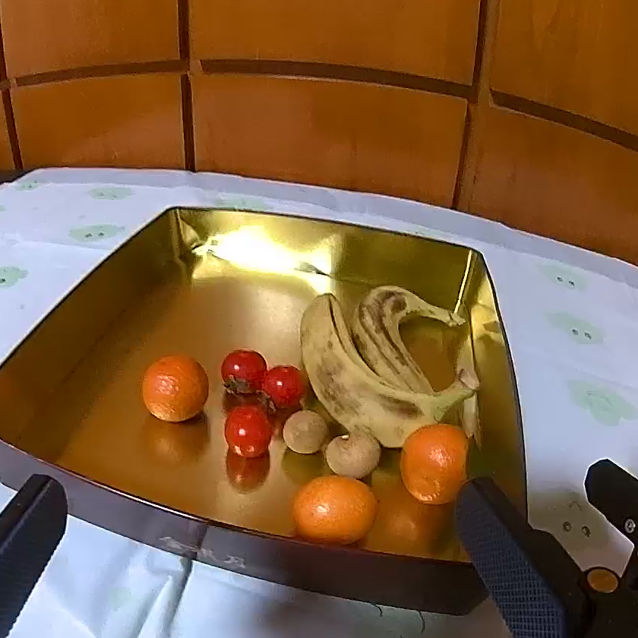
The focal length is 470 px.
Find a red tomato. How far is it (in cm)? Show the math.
Pixel: (248, 426)
Endpoints: (244, 456), (251, 405)
Size in the image = sqrt((251 - 244)^2 + (456 - 405)^2) = 51 px
Actual size ≈ 2.8 cm
Distance = focal length * actual size / size in the image = 470 * 2.8 / 51 = 25.8 cm
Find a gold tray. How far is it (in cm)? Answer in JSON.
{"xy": [206, 282], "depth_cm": 40.1}
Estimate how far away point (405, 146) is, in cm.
52.7
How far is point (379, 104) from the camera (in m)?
0.508
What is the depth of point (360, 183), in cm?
57.9
